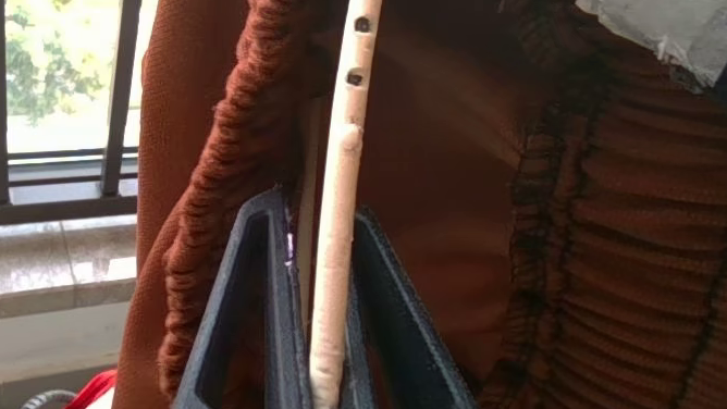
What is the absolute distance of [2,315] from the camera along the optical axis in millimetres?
768

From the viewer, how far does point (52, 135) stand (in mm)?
784

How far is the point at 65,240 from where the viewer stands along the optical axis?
834 mm

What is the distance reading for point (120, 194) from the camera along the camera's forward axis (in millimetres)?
831

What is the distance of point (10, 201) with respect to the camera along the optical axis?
0.756 metres

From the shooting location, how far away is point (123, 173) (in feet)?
2.783

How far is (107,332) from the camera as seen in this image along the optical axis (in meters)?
0.904

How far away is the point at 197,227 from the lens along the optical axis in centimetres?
14.6

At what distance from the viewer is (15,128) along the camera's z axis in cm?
74.7
